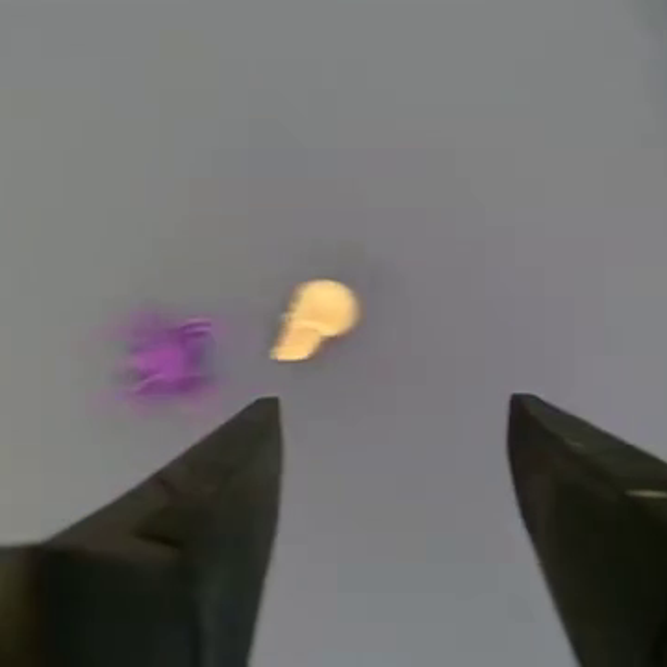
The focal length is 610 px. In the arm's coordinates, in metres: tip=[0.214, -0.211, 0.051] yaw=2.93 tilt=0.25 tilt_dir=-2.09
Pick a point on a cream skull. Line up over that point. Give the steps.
Cream skull: at (321, 317)
Spot straight below the gripper: (358, 372)
Offset right in the picture ≈ -0.011 m
Offset up in the picture ≈ 0.016 m
Picture right, in the arm's axes = (cos(yaw), sin(yaw)) = (cos(2.93), sin(2.93)) = (-0.978, 0.210)
Picture up, in the arm's axes = (-sin(yaw), cos(yaw)) = (-0.210, -0.978)
Move = offset right · picture right + offset up · picture up = -0.011 · (-0.978, 0.210) + 0.016 · (-0.210, -0.978) = (0.007, -0.018) m
Target = tip + move = (0.214, -0.211) + (0.007, -0.018) = (0.221, -0.229) m
Length of the move = √(0.007² + (-0.018)²) = 0.019 m
Lined up already (within 0.02 m)? 0.019 < 0.02, so yes
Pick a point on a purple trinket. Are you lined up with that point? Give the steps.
Purple trinket: at (169, 352)
Spot straight below the gripper: (358, 372)
Offset right in the picture ≈ -0.050 m
Offset up in the picture ≈ 0.007 m
Picture right, in the arm's axes = (cos(yaw), sin(yaw)) = (cos(2.93), sin(2.93)) = (-0.978, 0.210)
Picture up, in the arm's axes = (-sin(yaw), cos(yaw)) = (-0.210, -0.978)
Move = offset right · picture right + offset up · picture up = -0.050 · (-0.978, 0.210) + 0.007 · (-0.210, -0.978) = (0.047, -0.017) m
Target = tip + move = (0.214, -0.211) + (0.047, -0.017) = (0.261, -0.228) m
Length of the move = √(0.047² + (-0.017)²) = 0.050 m
Lined up (within 0.02 m)? 0.050 ≥ 0.02, so no
